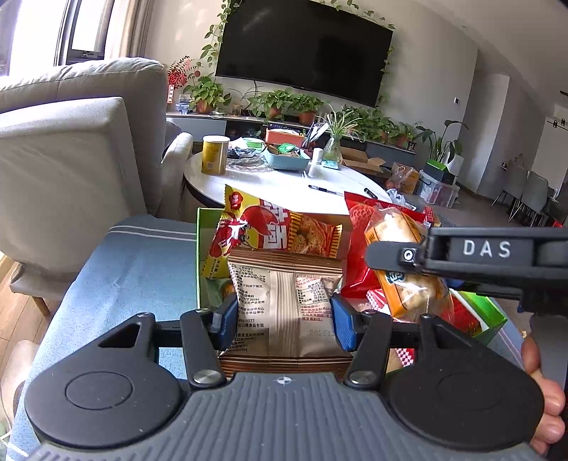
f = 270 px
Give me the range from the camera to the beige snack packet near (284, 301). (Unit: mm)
137mm
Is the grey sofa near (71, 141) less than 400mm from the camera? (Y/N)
Y
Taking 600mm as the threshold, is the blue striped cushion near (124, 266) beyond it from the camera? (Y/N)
N
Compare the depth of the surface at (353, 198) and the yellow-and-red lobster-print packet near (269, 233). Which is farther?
the surface at (353, 198)
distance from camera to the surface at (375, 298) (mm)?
232mm
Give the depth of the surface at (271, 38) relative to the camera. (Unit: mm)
1844mm
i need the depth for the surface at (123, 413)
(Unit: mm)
41mm
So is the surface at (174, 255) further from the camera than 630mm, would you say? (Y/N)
N
